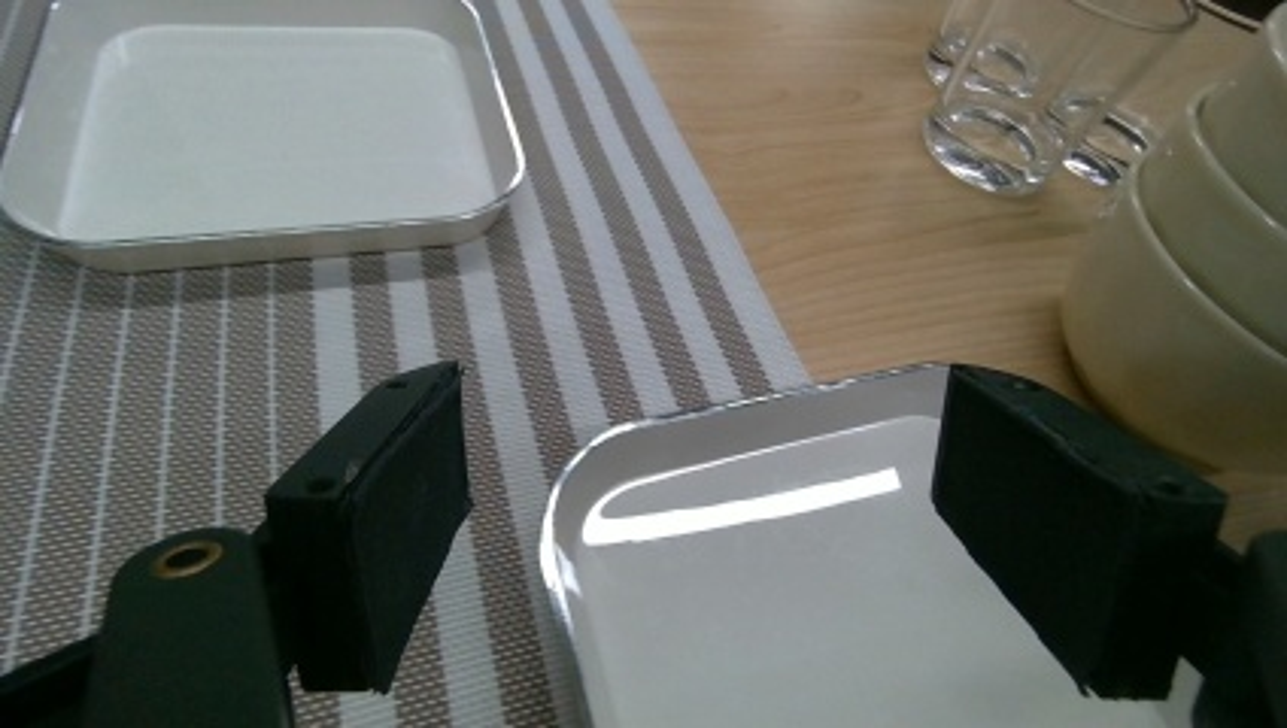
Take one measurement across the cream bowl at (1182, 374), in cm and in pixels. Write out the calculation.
Real size ≈ 8.6 cm
Edges: (1087, 250), (1265, 473)
Size in the image = √((1265 - 1087)² + (473 - 250)²) = 285 px
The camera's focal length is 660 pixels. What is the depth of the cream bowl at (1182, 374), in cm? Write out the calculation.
Distance from the camera = focal length · real size / size in the image = 660 · 8.6 / 285 = 19.9 cm
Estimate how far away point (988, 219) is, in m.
0.29
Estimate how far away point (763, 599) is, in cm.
17.1
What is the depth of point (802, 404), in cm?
19.0
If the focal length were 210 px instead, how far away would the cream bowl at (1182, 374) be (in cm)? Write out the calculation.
Distance from the camera = focal length · real size / size in the image = 210 · 8.6 / 285 = 6.3 cm
